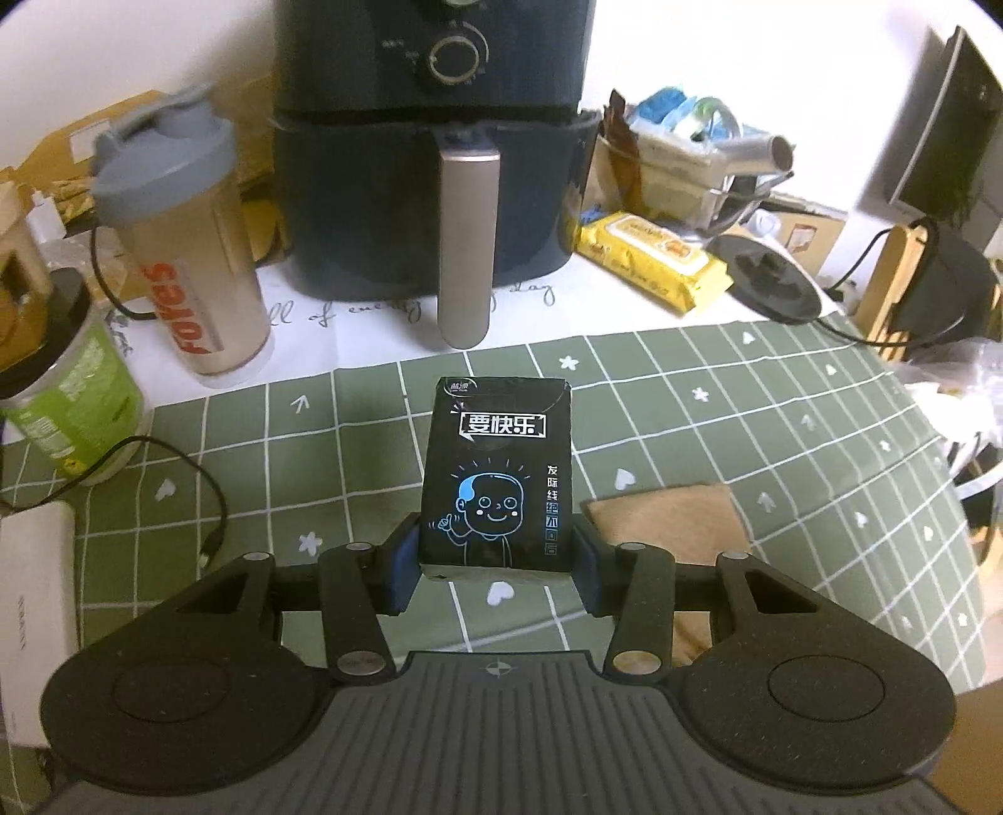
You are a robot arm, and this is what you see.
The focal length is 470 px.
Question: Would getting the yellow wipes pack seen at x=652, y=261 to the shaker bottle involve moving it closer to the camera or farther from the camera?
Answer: closer

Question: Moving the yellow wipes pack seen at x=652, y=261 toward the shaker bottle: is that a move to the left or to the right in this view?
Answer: left

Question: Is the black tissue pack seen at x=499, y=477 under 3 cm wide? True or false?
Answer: False

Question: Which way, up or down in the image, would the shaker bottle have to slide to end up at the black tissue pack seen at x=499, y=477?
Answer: down

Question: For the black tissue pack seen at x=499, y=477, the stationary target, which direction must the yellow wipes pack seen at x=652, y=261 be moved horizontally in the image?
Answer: left

